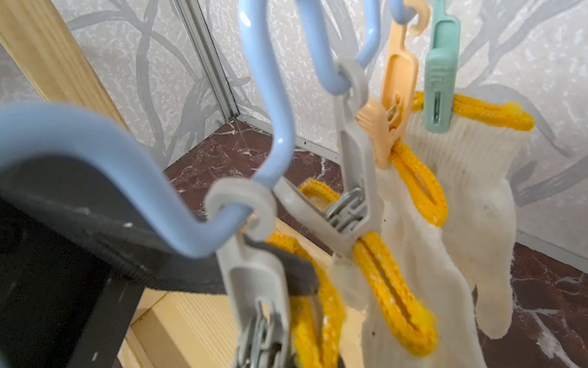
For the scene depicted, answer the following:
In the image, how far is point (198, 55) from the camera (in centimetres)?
74.9

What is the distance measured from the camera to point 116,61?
65.2 centimetres

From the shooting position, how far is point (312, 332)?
0.089 metres

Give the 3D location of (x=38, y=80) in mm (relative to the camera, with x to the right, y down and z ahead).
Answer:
(-217, -83, 306)

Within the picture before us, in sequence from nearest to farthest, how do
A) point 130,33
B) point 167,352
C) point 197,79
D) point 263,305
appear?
1. point 263,305
2. point 167,352
3. point 130,33
4. point 197,79

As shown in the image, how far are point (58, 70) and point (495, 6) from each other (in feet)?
1.359

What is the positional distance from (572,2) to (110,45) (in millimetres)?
679

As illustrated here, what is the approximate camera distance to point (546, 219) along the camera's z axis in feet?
1.396

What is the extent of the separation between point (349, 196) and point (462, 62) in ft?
1.150

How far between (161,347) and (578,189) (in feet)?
1.739

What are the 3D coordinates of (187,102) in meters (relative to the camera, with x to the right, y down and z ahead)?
(-0.232, -0.167, 0.770)

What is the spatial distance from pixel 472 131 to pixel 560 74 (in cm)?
24.1

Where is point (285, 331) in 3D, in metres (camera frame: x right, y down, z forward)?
(-0.002, 0.035, 0.090)

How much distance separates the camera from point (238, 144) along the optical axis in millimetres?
725

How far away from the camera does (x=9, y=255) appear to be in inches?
3.74

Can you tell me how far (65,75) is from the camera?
1.041ft

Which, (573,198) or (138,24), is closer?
(573,198)

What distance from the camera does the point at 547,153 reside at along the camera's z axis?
37.8 cm

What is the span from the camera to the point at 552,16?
11.82 inches

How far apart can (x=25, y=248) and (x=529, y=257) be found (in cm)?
48.9

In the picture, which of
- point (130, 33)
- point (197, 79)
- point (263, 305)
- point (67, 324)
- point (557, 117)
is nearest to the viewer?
point (263, 305)

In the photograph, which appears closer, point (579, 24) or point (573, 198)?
point (579, 24)

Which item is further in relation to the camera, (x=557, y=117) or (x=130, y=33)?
(x=130, y=33)
